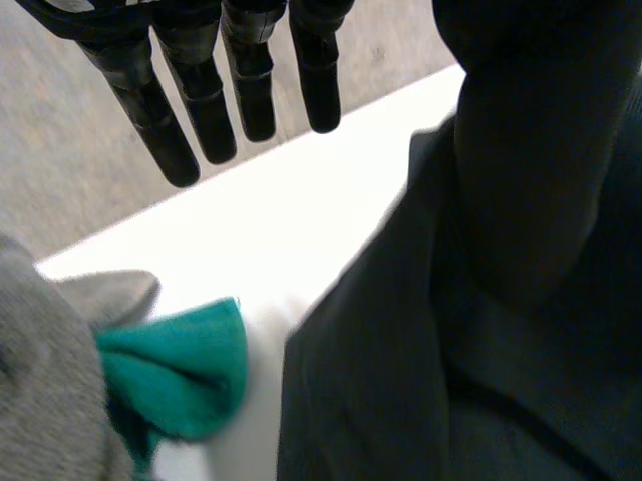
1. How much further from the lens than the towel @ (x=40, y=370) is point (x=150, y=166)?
424 millimeters
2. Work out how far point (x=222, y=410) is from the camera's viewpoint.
221 millimeters
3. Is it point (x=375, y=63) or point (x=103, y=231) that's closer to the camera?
Point (x=103, y=231)
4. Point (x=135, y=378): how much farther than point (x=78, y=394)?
63 millimeters
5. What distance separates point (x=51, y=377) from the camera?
150 millimeters
